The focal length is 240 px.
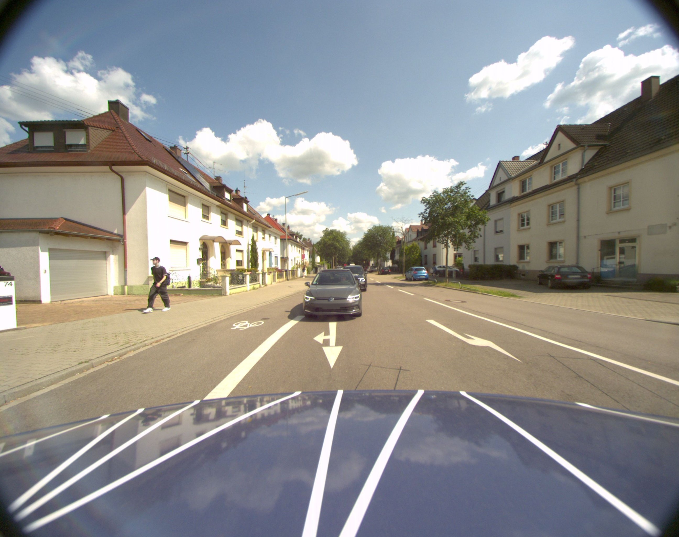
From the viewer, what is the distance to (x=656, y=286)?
12.1 metres

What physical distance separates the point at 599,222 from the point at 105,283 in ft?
93.0

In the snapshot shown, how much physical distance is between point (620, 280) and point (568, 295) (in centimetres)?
489

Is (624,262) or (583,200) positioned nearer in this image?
(624,262)

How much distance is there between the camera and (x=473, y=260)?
30091 mm

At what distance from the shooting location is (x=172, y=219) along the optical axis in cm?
1330

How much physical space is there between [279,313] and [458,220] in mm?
14074

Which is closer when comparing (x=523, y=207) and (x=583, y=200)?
(x=583, y=200)

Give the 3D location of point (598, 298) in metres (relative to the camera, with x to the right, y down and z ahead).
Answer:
(12.39, 1.31, 11.46)

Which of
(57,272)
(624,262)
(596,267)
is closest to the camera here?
(57,272)

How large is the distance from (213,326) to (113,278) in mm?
8916

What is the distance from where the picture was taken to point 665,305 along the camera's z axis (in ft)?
30.5

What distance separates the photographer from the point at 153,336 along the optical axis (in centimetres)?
576

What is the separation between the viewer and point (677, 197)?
11.7 metres

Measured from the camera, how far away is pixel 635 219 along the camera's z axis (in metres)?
13.4

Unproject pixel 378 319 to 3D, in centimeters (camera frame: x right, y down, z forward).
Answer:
(121, 154, 763)

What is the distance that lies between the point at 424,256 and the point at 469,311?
42323 mm

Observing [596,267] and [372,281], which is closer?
[596,267]

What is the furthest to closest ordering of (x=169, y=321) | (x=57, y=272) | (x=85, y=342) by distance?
1. (x=57, y=272)
2. (x=169, y=321)
3. (x=85, y=342)

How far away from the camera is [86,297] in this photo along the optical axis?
10669 millimetres

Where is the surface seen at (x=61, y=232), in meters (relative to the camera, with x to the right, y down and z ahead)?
(-10.99, -1.52, 9.37)

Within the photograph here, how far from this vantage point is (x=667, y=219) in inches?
473

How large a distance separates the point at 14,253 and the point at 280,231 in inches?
1124
